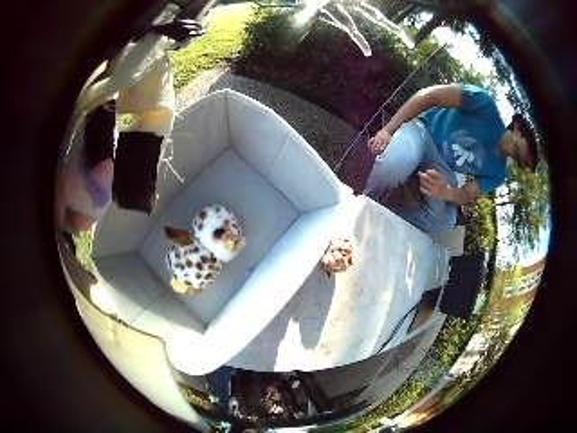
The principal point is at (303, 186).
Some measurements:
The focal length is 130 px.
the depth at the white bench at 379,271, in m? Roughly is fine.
about 0.36 meters
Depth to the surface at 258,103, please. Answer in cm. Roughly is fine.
about 14 centimeters
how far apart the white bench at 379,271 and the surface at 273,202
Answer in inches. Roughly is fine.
about 15 inches
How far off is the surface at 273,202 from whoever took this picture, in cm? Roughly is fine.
about 28 centimeters
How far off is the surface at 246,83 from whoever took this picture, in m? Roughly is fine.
about 0.91 meters
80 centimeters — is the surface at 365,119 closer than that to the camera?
no
